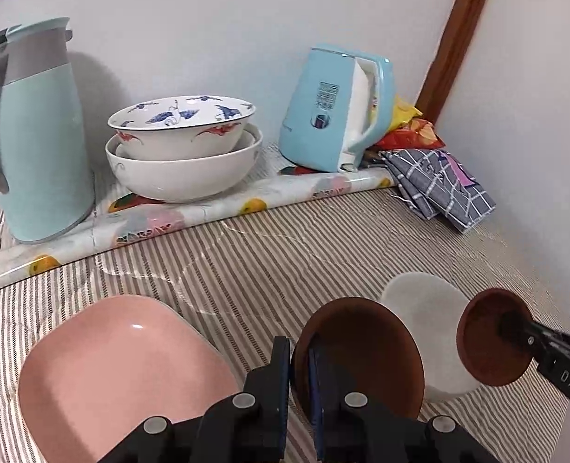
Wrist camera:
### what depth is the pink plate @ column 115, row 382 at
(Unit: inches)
6.3

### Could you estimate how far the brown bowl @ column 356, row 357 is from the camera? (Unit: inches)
4.8

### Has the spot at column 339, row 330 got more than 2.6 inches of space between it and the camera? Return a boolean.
True

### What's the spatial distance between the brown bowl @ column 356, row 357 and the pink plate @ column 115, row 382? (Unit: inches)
6.7

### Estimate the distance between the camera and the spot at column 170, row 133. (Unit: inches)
9.8

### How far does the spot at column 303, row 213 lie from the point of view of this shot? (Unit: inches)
14.7

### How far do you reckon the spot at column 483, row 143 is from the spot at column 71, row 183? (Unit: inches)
33.9

